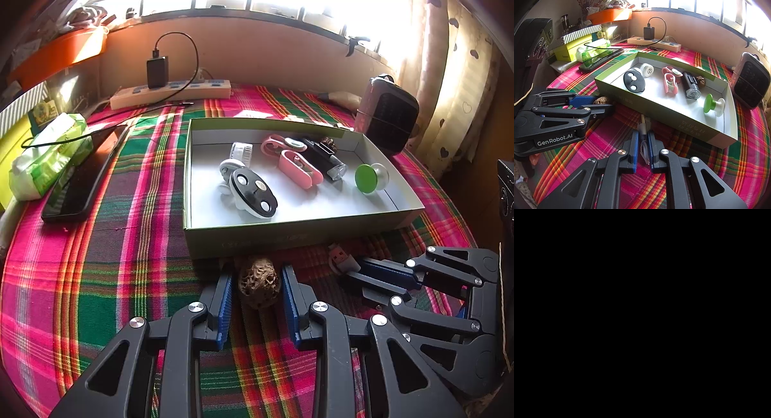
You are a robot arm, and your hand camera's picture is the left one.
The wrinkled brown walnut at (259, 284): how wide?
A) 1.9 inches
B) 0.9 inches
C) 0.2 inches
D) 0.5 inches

B) 0.9 inches

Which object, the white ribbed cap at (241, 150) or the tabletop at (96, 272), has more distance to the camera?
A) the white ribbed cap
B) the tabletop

A) the white ribbed cap

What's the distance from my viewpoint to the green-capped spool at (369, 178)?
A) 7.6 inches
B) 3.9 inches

A) 7.6 inches

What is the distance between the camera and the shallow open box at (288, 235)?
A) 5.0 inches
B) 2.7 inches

A) 5.0 inches

